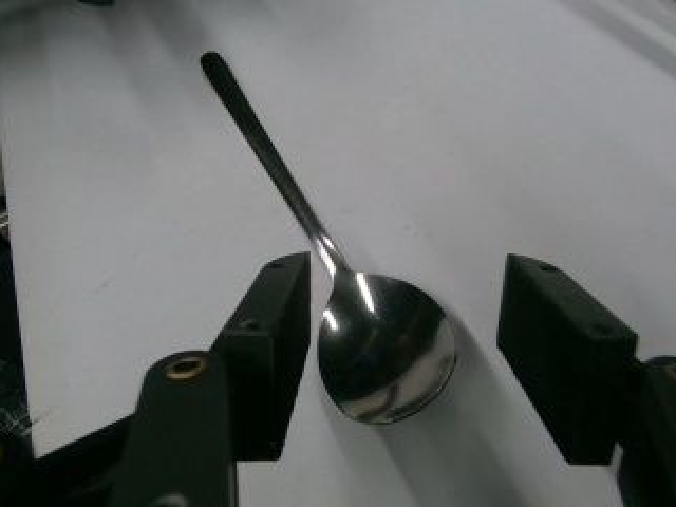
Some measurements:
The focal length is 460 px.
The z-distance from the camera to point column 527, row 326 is 8.2 cm.
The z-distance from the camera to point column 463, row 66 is 17.4 cm.
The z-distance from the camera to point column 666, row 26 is 16.0 cm.
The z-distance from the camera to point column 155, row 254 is 16.6 cm.
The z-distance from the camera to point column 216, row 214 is 16.8 cm.
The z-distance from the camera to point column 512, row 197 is 14.2 cm.
